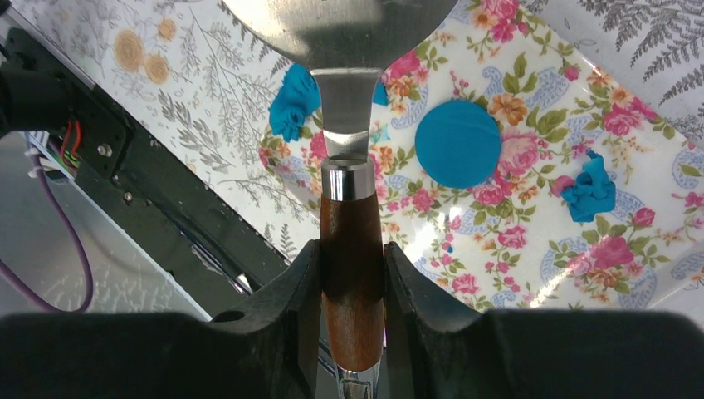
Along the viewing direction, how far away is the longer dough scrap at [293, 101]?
29.0cm

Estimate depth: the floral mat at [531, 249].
26.6cm

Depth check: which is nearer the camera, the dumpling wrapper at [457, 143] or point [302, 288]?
point [302, 288]

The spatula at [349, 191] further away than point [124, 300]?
no

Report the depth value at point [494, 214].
27.0cm

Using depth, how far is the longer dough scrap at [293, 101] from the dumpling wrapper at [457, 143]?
13.4cm

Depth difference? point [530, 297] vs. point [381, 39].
15.8cm

